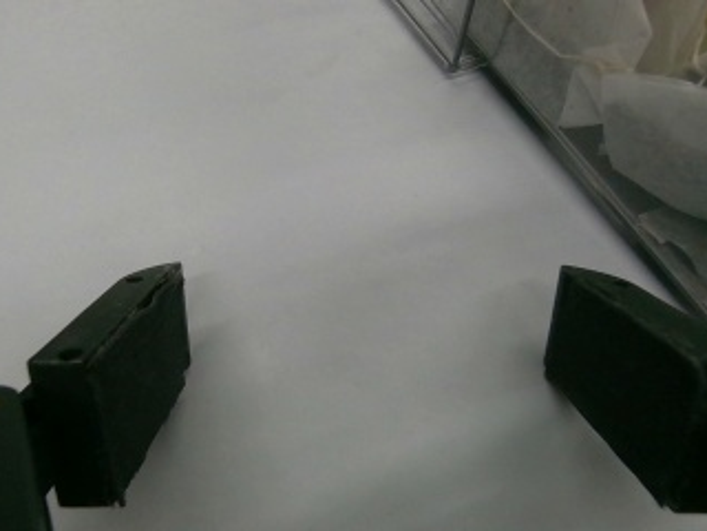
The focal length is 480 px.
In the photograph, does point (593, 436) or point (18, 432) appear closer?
point (18, 432)

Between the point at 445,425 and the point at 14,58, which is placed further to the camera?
the point at 14,58

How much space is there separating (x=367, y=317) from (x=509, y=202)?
5.7 cm

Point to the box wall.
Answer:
(615, 204)

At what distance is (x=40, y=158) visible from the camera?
140 millimetres

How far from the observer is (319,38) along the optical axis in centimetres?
17.5

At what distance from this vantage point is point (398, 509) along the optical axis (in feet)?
0.334

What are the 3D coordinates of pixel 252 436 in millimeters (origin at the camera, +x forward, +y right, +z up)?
(107, -23, -39)

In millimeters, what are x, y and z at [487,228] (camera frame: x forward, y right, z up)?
(140, 38, 10)

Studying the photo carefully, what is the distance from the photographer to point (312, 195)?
0.141 meters

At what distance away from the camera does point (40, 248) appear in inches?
4.91

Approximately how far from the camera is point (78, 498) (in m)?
0.062

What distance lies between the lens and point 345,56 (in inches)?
6.75

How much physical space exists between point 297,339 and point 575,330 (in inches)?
2.44

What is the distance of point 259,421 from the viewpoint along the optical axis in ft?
0.356

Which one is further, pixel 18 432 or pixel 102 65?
pixel 102 65

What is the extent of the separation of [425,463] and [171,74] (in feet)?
0.477
